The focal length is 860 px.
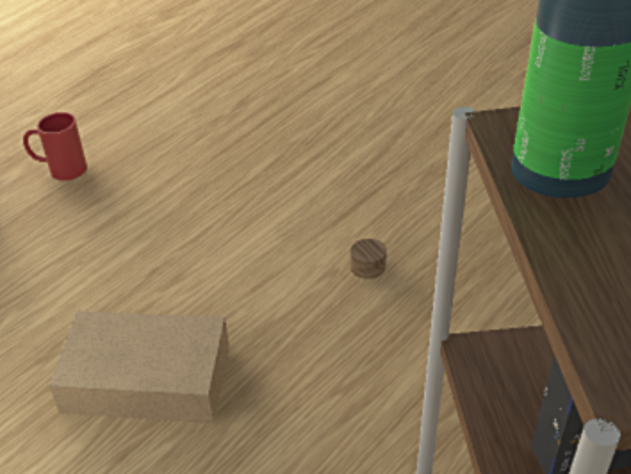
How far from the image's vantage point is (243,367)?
44.45 inches

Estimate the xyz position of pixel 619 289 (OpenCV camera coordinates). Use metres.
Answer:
(0.171, 0.031, 0.521)

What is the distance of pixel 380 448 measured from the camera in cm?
102.9

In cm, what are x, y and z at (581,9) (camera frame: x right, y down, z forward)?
(14.2, -12.2, 50.9)

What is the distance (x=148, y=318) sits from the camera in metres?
1.123

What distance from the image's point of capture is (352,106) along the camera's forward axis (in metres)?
1.602

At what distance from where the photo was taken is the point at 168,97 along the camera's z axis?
1658mm

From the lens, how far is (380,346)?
3.785 feet

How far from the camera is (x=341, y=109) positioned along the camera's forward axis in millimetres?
1595

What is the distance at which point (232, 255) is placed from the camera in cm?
130.1
